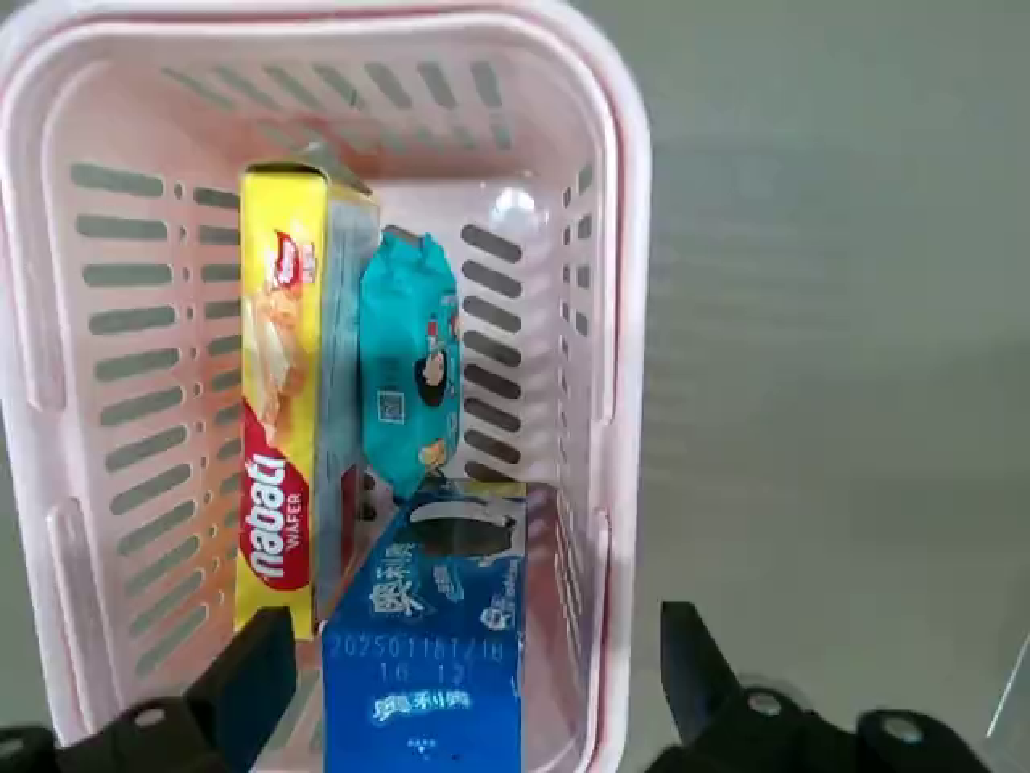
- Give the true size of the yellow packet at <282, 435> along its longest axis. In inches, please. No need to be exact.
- 8 in.
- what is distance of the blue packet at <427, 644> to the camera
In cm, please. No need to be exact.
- 18 cm.
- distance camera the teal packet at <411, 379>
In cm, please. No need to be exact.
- 29 cm.
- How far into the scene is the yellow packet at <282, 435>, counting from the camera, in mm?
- 248 mm.
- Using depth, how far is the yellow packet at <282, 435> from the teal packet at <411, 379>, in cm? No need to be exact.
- 6 cm.
